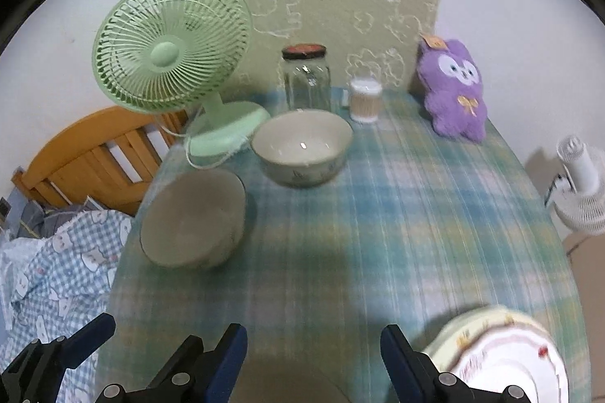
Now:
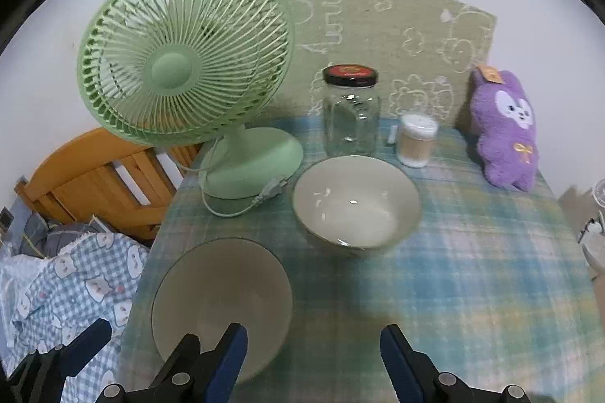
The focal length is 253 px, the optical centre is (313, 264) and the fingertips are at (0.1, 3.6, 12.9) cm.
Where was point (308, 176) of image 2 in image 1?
[266, 126]
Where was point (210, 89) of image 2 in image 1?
[192, 66]
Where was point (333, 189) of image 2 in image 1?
[286, 135]
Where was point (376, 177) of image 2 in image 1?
[321, 124]
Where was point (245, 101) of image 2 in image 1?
[218, 75]
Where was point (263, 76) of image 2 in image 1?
[231, 56]
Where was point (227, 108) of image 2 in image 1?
[204, 80]
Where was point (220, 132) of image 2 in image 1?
[199, 102]
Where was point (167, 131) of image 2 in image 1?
[160, 99]
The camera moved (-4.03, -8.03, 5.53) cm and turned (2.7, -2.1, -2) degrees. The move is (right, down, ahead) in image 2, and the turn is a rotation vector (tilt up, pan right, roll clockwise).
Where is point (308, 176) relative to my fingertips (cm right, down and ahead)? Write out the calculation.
Same point in image 1: (266, 126)
Lens distortion: too large to triangulate
Estimated depth ≈ 24.9 cm
Right of the camera ≈ -0.6 cm
Down from the camera ≈ -9.1 cm
From the fingertips = (right, down, depth) − fingertips = (-0.6, -9.1, 24.9) − (0.1, 3.6, 12.9) = (-0.7, -12.7, 12.0) cm
Would closing now pinch that exact spot? no
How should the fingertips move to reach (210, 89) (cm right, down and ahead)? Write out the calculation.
Same point in image 1: (192, 66)
Lens distortion: too large to triangulate
Estimated depth ≈ 16.7 cm
Right of the camera ≈ -8.9 cm
Down from the camera ≈ -15.2 cm
From the fingertips = (right, down, depth) − fingertips = (-8.9, -15.2, 16.7) − (0.1, 3.6, 12.9) = (-9.0, -18.8, 3.8) cm
Would closing now pinch that exact spot? no
